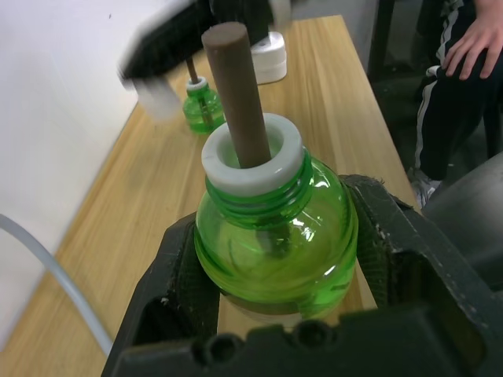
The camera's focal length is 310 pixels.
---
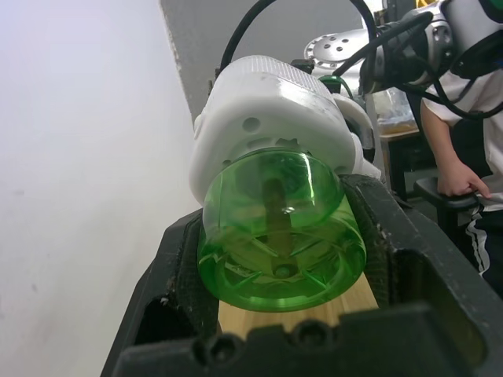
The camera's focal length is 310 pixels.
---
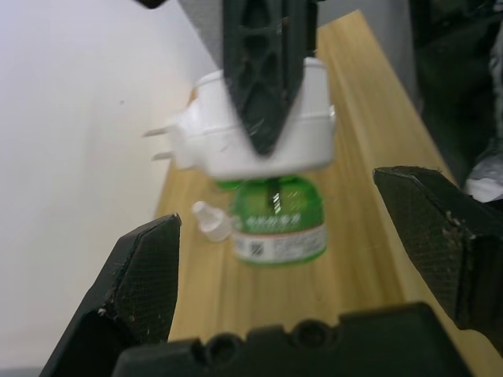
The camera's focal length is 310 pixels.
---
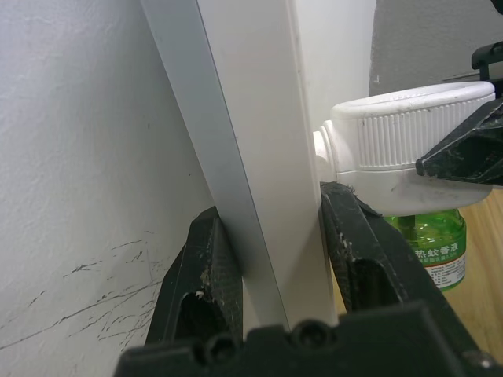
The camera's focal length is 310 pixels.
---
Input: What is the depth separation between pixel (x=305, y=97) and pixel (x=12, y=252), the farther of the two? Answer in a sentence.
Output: How much farther pixel (x=12, y=252) is than pixel (x=305, y=97) from the camera: 3.0 cm.
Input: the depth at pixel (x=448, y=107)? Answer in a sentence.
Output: Looking through the camera, pixel (x=448, y=107) is about 9.7 cm away.
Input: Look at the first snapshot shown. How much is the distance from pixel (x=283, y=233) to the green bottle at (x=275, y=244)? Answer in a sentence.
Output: As the crow flies, pixel (x=283, y=233) to the green bottle at (x=275, y=244) is 0.3 cm.
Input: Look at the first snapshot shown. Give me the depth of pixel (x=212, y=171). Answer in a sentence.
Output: Pixel (x=212, y=171) has a depth from the camera of 7.0 cm.
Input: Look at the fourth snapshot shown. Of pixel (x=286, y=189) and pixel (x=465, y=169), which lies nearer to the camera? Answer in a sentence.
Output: In the comparison between pixel (x=286, y=189) and pixel (x=465, y=169), the closer to the camera is pixel (x=286, y=189).
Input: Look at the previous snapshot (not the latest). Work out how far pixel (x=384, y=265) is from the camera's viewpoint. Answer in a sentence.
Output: The depth of pixel (x=384, y=265) is 21.0 cm.
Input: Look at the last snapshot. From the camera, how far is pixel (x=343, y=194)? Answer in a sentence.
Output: Looking through the camera, pixel (x=343, y=194) is about 8.3 cm away.
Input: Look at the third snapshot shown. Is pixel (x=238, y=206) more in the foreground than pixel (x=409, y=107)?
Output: yes
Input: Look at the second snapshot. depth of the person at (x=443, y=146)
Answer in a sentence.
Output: The z-distance from the camera to the person at (x=443, y=146) is 98.6 cm.
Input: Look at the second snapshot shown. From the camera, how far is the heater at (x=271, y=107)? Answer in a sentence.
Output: The heater at (x=271, y=107) sits 9.1 cm from the camera.
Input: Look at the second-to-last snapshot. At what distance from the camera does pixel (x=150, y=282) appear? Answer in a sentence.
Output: The camera depth at pixel (x=150, y=282) is 7.9 cm.
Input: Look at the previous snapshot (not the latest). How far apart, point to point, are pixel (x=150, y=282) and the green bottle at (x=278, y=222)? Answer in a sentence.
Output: distance from pixel (x=150, y=282) to the green bottle at (x=278, y=222) is roughly 5.5 cm
